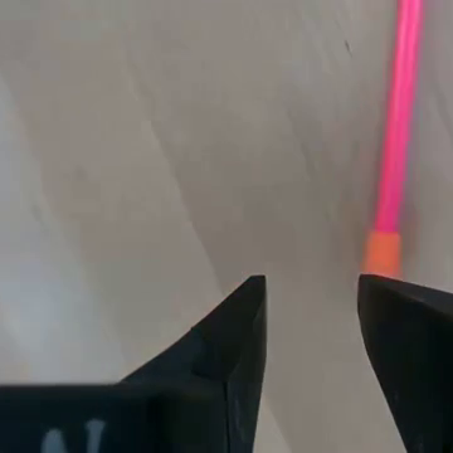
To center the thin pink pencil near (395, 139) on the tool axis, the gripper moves 3 cm to the right and 3 cm up.
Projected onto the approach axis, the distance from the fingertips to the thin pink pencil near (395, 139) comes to 4 cm.
